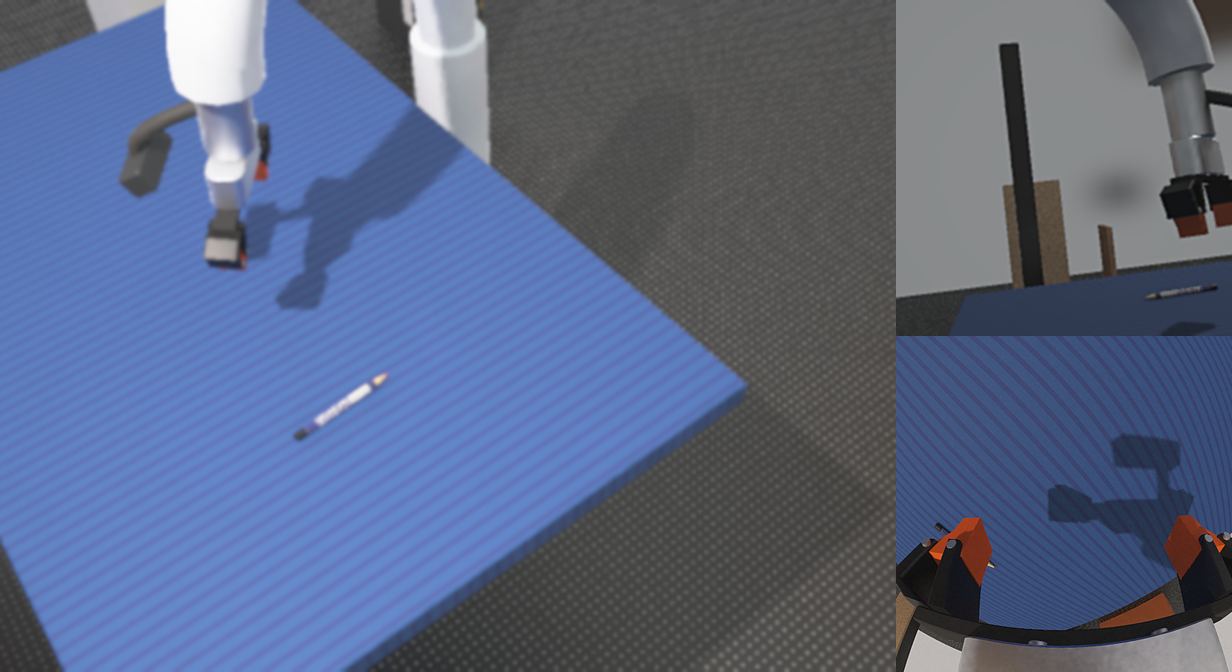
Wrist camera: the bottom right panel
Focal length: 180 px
Prompt: Check which of point <1080, 374> and point <1023, 580> is farther from the camera.
Response: point <1023, 580>

Prompt: Point <1078, 545> to point <1098, 620>, how far?
Response: approximately 204.1 centimetres

Prompt: distance from camera to point <1058, 421>?
Response: approximately 14.9 centimetres

